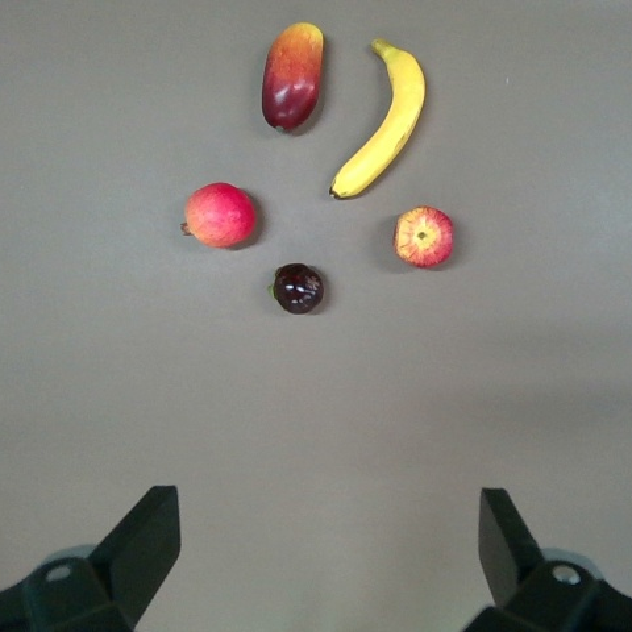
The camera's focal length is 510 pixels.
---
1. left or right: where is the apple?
right
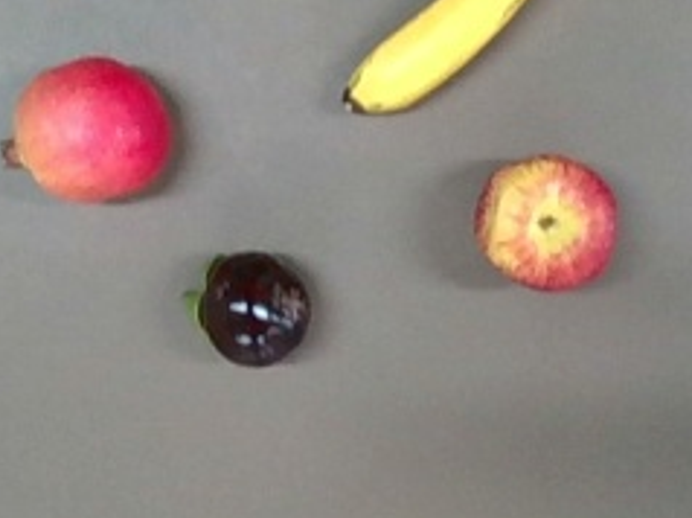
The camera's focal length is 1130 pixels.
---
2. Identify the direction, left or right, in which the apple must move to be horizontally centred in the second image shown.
left
